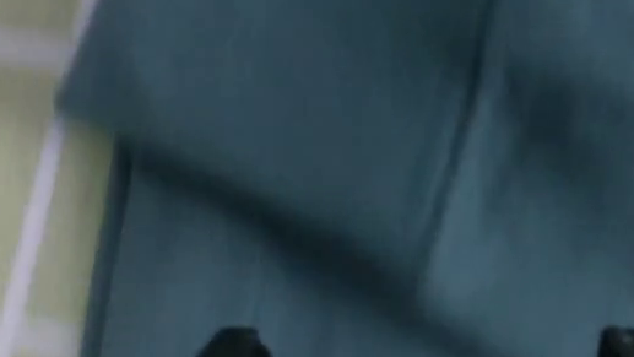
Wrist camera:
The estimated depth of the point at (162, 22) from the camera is 178 mm.
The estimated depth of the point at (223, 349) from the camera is 110 mm.
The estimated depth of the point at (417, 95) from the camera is 175 mm.
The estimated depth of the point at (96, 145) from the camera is 175 mm.
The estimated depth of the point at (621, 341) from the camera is 108 mm.
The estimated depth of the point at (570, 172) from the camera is 172 mm.
